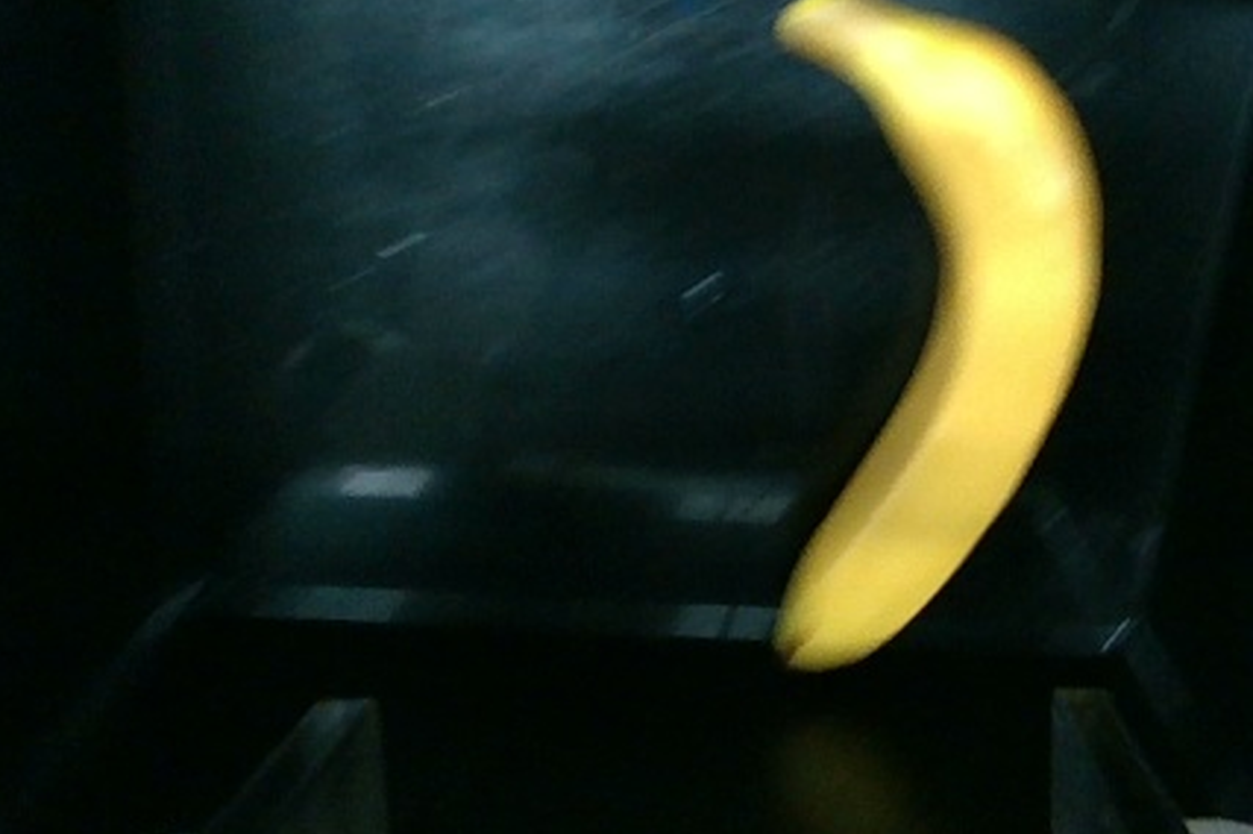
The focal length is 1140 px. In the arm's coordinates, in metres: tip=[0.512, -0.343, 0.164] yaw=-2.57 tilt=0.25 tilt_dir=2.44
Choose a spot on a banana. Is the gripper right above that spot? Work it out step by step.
Banana: pixel (984, 136)
Where the gripper would land: (711, 312)
Gap right in the image ≈ 0.069 m
Gap up in the image ≈ 0.056 m
Image right, in the arm's axes = (cos(yaw), sin(yaw)) = (cos(-2.57), sin(-2.57)) = (-0.841, -0.541)
Image up, in the arm's axes = (-sin(yaw), cos(yaw)) = (0.541, -0.841)
Move = gap right × image right + gap up × image up = 0.069 × (-0.841, -0.541) + 0.056 × (0.541, -0.841) = (-0.028, -0.084) m
Target = tip + move = (0.512, -0.343) + (-0.028, -0.084) = (0.484, -0.427) m
Length of the move = √((-0.028)² + (-0.084)²) = 0.089 m
Lined up (within 0.02 m)? 0.089 ≥ 0.02, so no
